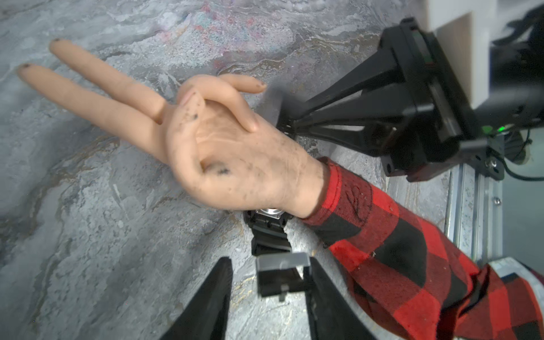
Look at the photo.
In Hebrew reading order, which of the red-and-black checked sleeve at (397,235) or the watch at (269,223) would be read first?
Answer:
The red-and-black checked sleeve
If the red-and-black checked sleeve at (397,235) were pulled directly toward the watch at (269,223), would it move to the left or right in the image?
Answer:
Left
